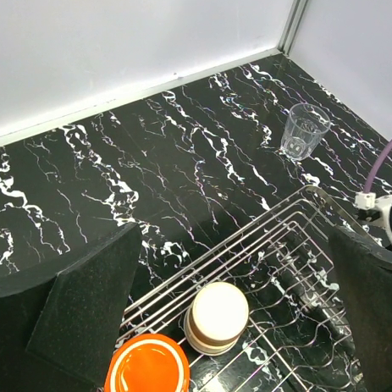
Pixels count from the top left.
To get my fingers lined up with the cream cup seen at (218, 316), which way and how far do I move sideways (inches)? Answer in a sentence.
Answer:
The sideways correction needed to align the end effector with the cream cup seen at (218, 316) is 0.8 inches left.
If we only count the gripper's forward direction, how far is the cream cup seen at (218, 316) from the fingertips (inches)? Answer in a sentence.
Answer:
The axial distance from the jaws to the cream cup seen at (218, 316) is 2.0 inches.
